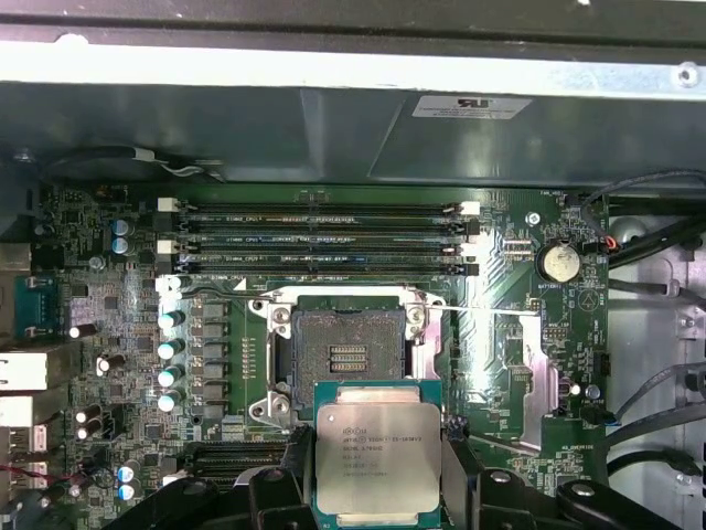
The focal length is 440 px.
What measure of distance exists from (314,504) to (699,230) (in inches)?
10.05

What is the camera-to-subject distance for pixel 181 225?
0.702 ft

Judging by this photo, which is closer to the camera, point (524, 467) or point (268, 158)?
point (268, 158)

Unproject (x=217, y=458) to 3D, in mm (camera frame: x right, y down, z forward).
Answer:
(-69, 97, 225)

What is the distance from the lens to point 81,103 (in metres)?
0.120

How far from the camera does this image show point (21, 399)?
19.4 cm

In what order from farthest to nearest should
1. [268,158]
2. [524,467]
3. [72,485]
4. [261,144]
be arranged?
[524,467], [72,485], [268,158], [261,144]

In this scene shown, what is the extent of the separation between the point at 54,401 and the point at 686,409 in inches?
11.43

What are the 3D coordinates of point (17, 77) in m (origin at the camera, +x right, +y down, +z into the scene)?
(-0.059, -0.034, 0.076)

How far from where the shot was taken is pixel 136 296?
225 millimetres

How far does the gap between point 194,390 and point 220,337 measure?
0.032 metres

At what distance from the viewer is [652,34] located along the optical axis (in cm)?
8.2

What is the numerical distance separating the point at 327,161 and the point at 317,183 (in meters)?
0.045

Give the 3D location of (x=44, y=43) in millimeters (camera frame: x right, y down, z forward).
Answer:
(-54, -40, 77)

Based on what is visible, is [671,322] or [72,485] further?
[671,322]

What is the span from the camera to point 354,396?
0.154 m

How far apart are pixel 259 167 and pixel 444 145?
0.278 ft

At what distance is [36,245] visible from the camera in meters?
0.205

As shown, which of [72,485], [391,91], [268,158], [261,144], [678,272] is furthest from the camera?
[678,272]

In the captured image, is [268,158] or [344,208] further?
[344,208]

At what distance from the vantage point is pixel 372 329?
0.229m

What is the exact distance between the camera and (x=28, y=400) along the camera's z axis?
0.640 feet

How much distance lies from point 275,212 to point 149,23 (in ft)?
0.495
